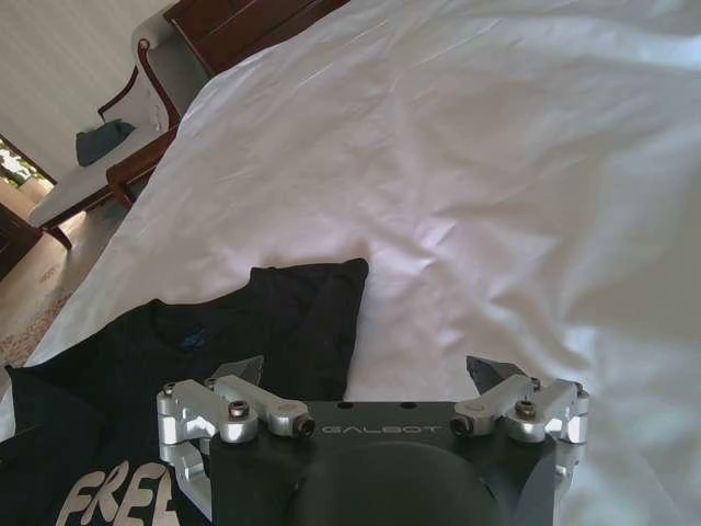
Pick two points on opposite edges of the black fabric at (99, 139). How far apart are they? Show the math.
Actual span ≈ 44.4 cm
Edges: (77, 153), (125, 123)
Apparent span = sqrt((125 - 77)^2 + (153 - 123)^2) = 57 px
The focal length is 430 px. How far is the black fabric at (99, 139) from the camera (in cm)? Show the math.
Depth = focal length * actual span / apparent span = 430 * 44.4 / 57 = 334.9 cm
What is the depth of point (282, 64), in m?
1.100
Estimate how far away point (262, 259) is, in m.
0.499
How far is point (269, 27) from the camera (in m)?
2.620
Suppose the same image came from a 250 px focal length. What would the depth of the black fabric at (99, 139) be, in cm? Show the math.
Depth = focal length * actual span / apparent span = 250 * 44.4 / 57 = 194.7 cm
